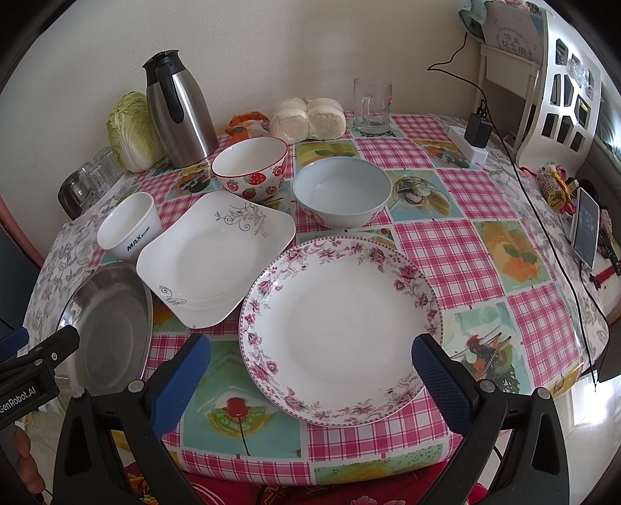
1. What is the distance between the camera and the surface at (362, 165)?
Relative to the camera, the surface at (362, 165) sits at a depth of 28.6 cm.
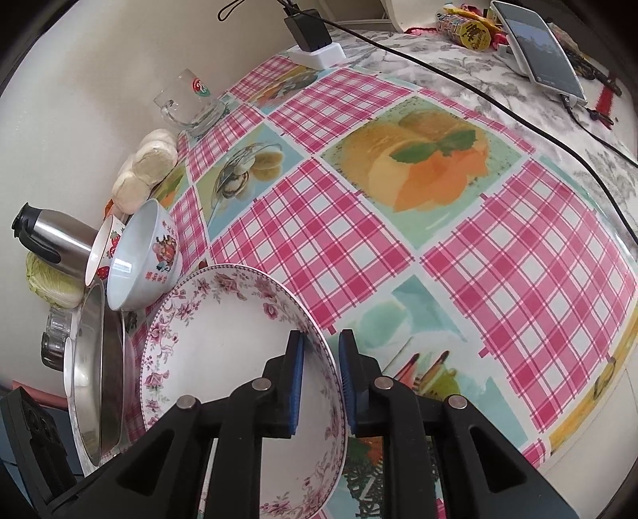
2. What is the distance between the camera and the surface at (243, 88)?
Relative to the camera, the surface at (243, 88) sits at a depth of 35.3 cm.
